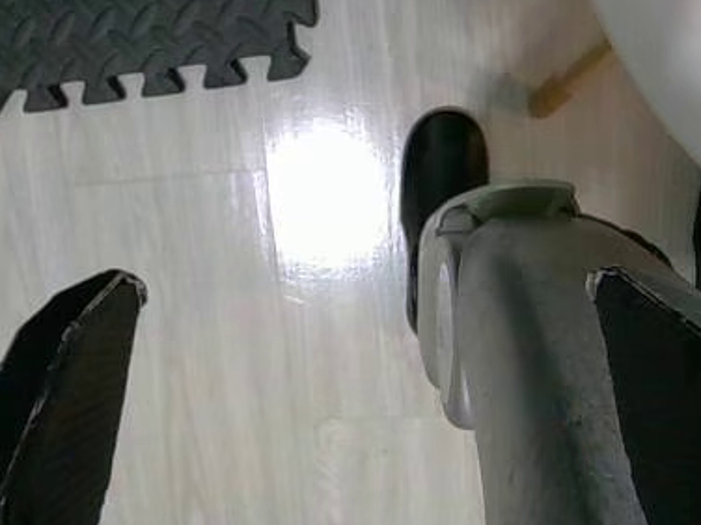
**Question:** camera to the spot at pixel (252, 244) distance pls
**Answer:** 65.3cm

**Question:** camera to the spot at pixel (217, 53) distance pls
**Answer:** 60.6cm

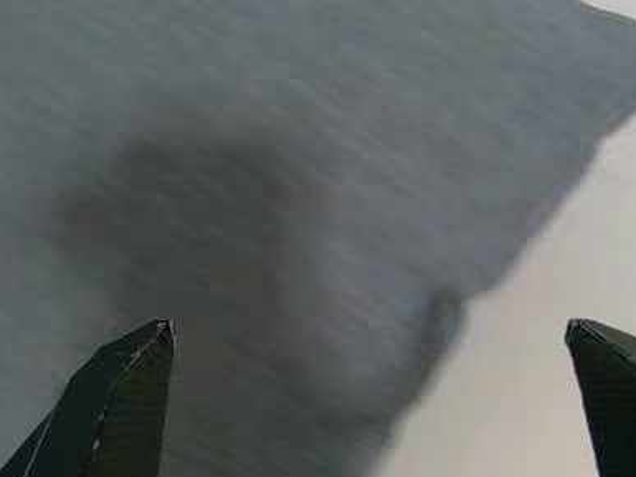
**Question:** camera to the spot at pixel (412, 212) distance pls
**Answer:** 20.0cm

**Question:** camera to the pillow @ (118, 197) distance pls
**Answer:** 19.3cm

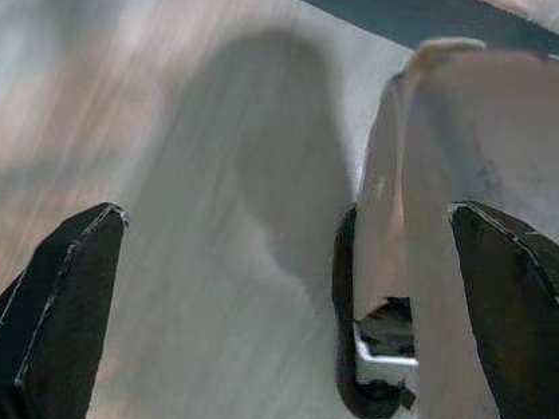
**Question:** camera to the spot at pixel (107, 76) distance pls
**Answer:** 51.7cm

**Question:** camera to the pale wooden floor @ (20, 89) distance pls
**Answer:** 51.2cm

